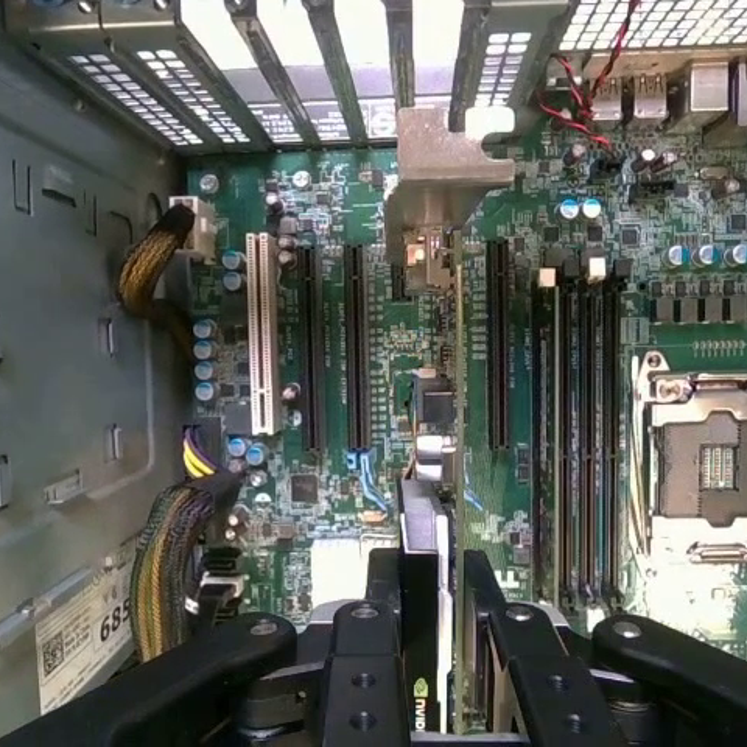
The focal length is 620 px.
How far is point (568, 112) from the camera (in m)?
0.249
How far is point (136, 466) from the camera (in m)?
0.237
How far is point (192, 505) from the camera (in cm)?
20.4
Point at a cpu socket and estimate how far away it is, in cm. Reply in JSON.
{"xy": [715, 469], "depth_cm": 26.7}
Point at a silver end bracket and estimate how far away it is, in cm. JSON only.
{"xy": [450, 164], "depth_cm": 13.1}
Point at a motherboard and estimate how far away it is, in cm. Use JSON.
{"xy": [355, 452], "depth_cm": 27.3}
